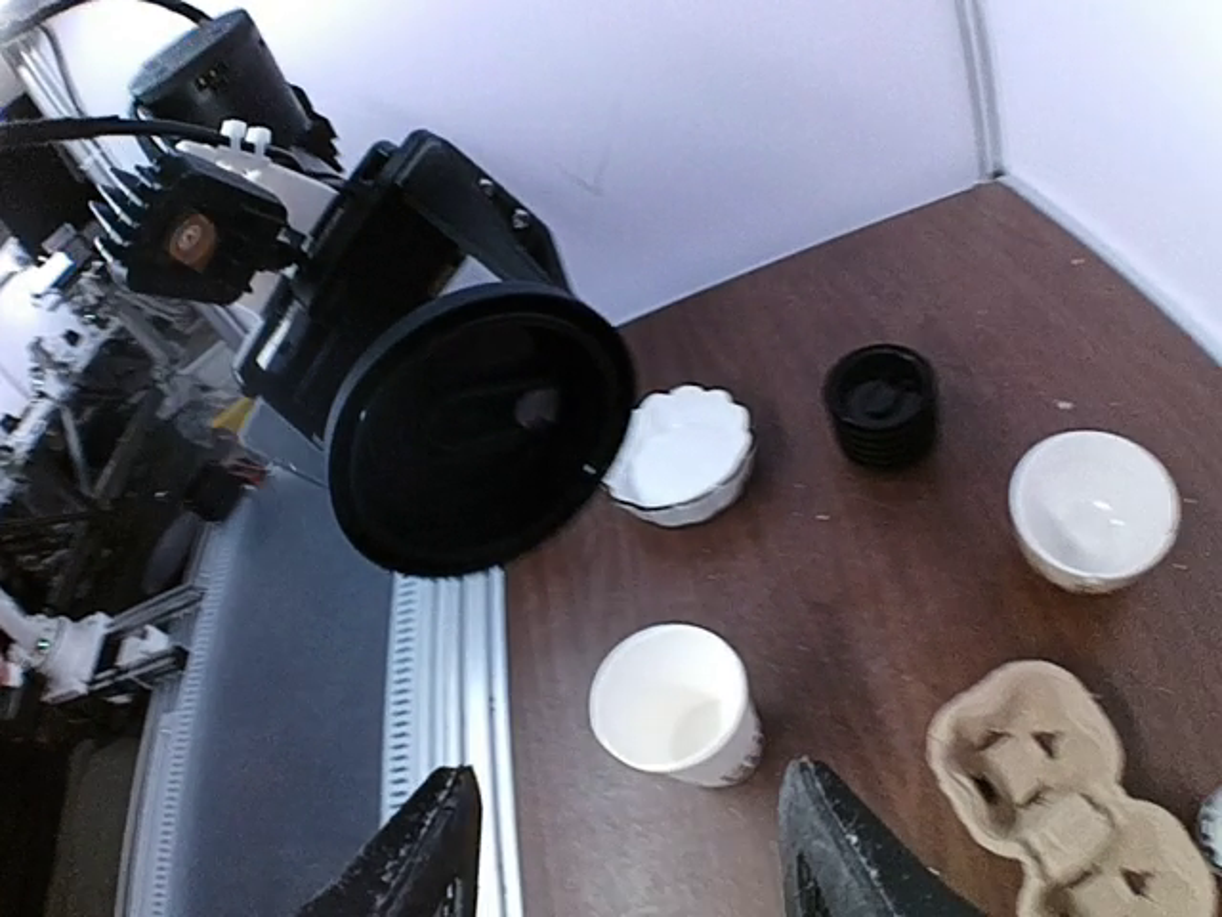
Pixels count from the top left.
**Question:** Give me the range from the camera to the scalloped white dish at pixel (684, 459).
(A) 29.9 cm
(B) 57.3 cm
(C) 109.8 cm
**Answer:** (B) 57.3 cm

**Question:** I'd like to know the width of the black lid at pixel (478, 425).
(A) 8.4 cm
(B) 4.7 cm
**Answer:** (A) 8.4 cm

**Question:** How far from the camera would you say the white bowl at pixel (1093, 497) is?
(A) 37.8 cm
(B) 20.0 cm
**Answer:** (A) 37.8 cm

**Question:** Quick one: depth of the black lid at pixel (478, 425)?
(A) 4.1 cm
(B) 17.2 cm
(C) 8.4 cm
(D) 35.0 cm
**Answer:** (B) 17.2 cm

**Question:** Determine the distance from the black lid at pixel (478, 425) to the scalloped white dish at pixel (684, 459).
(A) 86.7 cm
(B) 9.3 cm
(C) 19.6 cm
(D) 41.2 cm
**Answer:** (D) 41.2 cm

